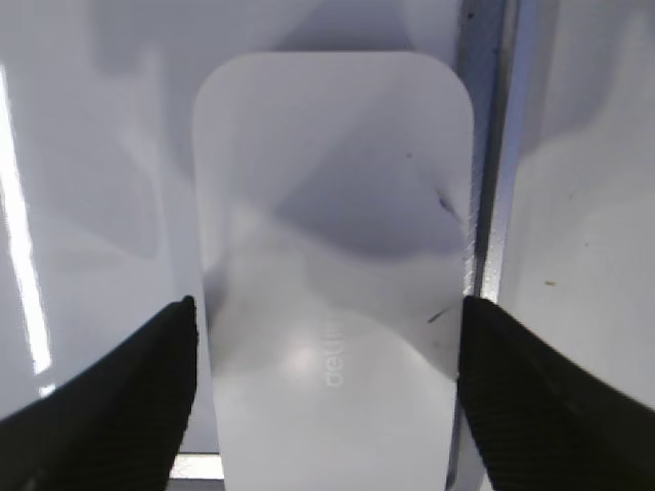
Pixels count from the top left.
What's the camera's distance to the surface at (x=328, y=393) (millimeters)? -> 126mm
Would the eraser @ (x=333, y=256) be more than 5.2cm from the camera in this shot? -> yes
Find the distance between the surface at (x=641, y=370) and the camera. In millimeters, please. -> 174mm
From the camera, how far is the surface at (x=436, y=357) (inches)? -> 4.8in
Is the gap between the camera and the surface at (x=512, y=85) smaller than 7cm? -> no
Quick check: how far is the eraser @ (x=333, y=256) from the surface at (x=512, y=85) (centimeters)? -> 6.9cm
